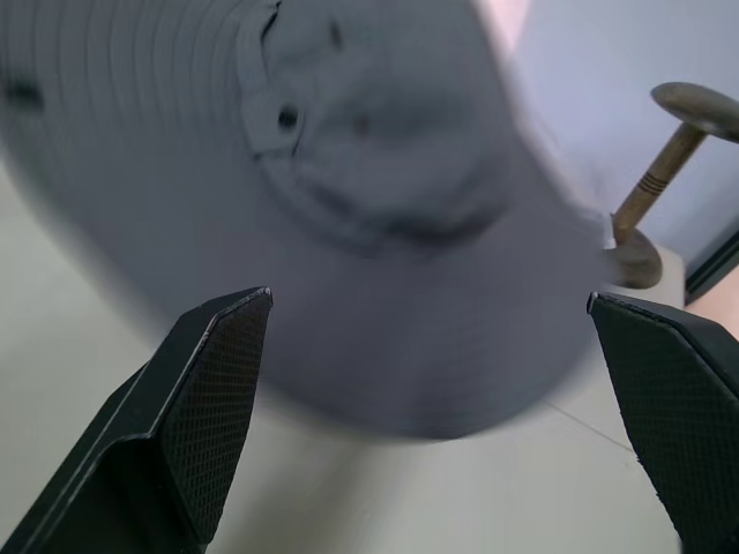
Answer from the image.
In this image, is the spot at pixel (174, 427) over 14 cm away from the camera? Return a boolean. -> false
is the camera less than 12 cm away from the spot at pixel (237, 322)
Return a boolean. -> true
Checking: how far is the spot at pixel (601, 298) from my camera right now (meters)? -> That's 0.101 m.
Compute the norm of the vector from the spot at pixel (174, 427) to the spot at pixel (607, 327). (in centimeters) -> Just about 8.6 cm.
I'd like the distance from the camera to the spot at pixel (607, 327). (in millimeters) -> Approximately 97 mm.
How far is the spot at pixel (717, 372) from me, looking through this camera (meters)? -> Around 0.065 m.
